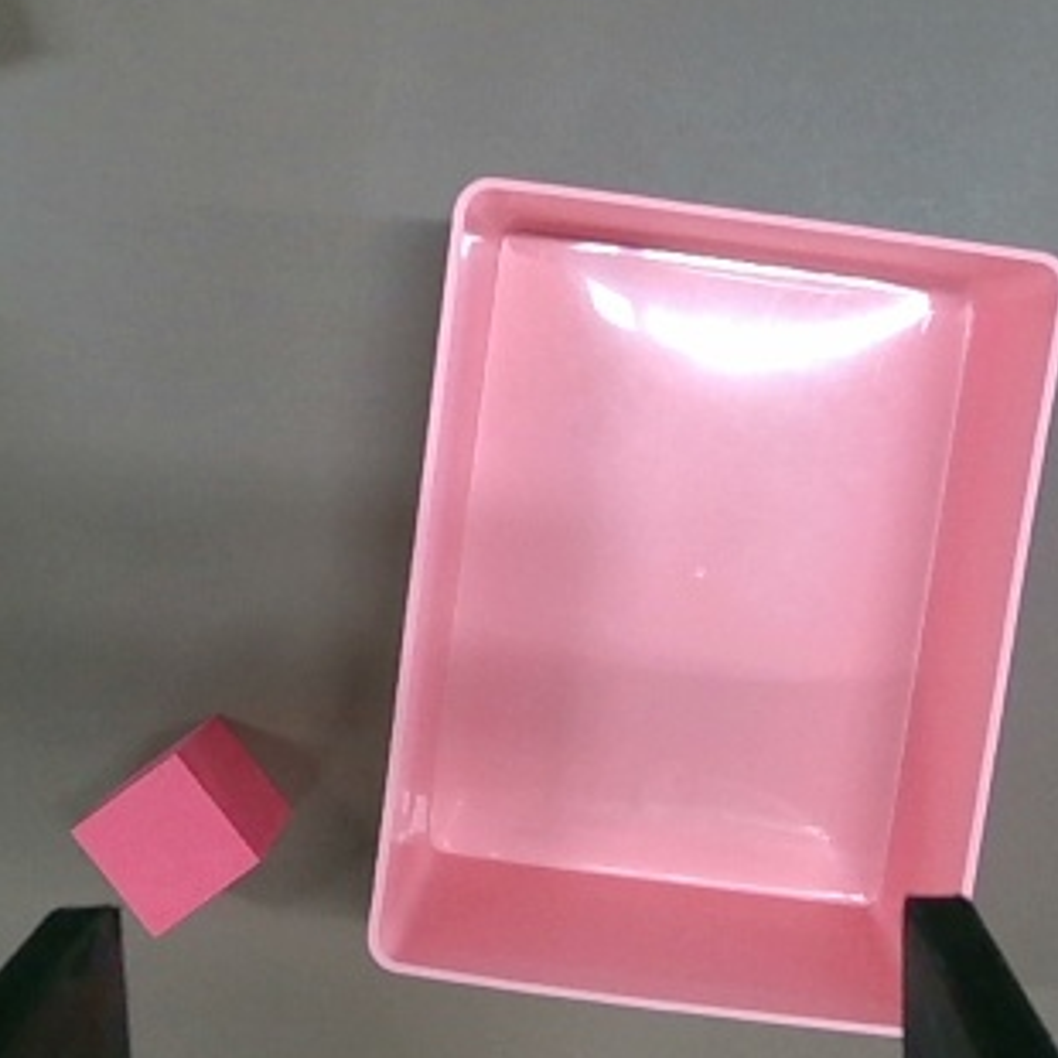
> Left or right: which way does the pink bin at <725, 496> travel to reach the pink box at <196, 820> in this shot?
left
> Compared to the pink box at <196, 820>, which way vertically is the pink bin at <725, 496> in the image, down or up?
up
> Considering only width, is the pink box at <196, 820> narrow enough to pass between fingers opened to 10 cm? Write 1 for yes and 0 for no.
1
